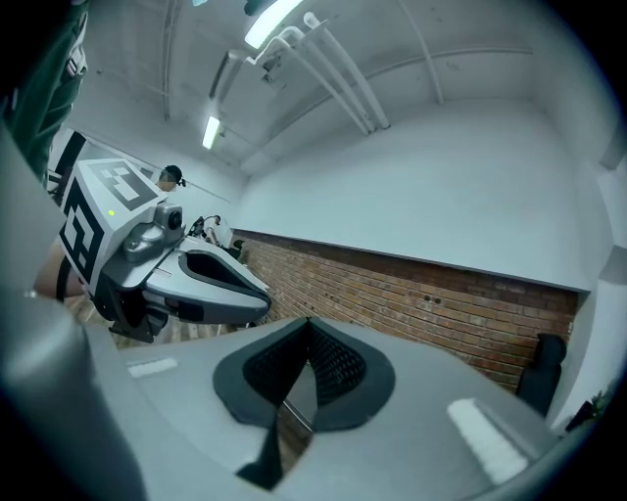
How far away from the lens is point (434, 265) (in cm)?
79.9

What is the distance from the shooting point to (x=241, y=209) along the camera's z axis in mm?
3626

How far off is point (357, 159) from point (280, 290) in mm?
1717

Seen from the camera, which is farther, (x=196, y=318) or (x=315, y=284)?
(x=315, y=284)

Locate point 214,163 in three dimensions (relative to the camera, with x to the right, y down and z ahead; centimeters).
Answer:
(-269.9, -226.3, 341.2)

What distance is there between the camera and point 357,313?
106.7 cm

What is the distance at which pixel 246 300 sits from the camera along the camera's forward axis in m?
0.120

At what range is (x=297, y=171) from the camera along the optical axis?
213.8 cm

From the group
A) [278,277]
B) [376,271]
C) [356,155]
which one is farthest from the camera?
[278,277]

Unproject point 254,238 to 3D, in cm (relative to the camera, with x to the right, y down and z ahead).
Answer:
(-110.7, -12.5, 279.9)

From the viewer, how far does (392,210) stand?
0.982 metres

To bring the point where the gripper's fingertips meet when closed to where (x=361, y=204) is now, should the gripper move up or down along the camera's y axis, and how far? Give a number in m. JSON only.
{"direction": "up", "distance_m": 0.388}

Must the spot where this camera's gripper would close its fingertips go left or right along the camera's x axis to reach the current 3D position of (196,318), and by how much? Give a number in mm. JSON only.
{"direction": "left", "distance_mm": 89}

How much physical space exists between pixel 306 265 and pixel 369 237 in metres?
0.795

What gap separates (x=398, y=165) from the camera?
102.5 centimetres

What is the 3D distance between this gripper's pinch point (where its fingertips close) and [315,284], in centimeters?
137.5

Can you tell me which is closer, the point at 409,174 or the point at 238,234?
the point at 409,174

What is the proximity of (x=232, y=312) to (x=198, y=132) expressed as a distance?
14.439 ft

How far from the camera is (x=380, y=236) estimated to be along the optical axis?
0.997 m

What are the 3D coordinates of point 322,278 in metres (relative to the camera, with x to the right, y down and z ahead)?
(0.117, 0.327, 1.404)

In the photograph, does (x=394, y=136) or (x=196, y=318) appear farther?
(x=394, y=136)

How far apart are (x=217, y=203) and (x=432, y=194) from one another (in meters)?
4.517

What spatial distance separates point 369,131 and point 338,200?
89.7cm

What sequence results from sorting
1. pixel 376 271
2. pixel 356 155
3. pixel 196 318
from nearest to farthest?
pixel 196 318, pixel 376 271, pixel 356 155

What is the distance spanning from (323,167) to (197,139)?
3.618m

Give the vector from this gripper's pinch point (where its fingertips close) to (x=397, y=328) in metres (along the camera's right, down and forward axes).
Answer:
(0.590, 0.512, 0.730)

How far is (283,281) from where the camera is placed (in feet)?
5.890
